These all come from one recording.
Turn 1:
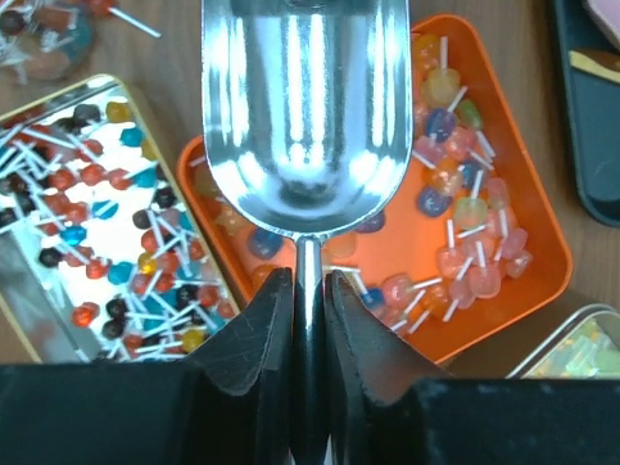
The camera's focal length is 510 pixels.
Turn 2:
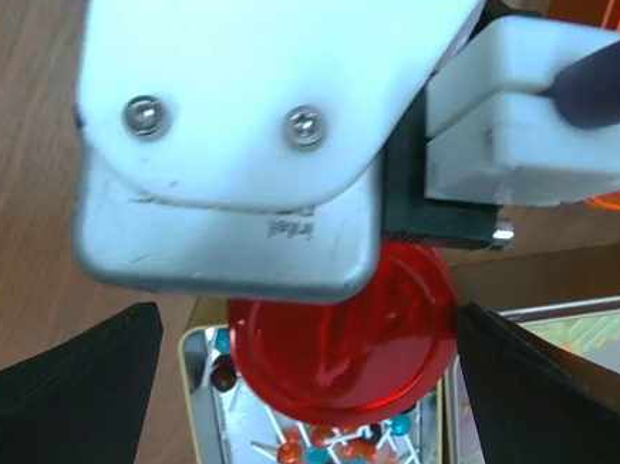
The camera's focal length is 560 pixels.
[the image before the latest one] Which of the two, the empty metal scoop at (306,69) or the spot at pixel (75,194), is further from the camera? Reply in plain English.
The spot at pixel (75,194) is further.

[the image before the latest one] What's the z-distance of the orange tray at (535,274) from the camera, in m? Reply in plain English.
About 0.333 m.

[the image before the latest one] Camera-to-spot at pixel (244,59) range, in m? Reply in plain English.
Estimated at 0.129 m.

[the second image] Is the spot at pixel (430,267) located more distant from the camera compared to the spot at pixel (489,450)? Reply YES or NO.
YES

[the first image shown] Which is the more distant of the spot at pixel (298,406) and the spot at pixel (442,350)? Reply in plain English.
The spot at pixel (442,350), I'd say.

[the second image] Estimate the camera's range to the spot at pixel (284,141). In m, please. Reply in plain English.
Maybe 0.068 m.

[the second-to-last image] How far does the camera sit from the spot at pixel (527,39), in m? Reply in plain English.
Around 0.335 m.

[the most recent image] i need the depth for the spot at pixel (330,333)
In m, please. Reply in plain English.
Close to 0.147 m.

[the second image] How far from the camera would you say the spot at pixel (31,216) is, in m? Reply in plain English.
Around 0.274 m.

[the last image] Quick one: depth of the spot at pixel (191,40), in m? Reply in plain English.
Maybe 0.070 m.

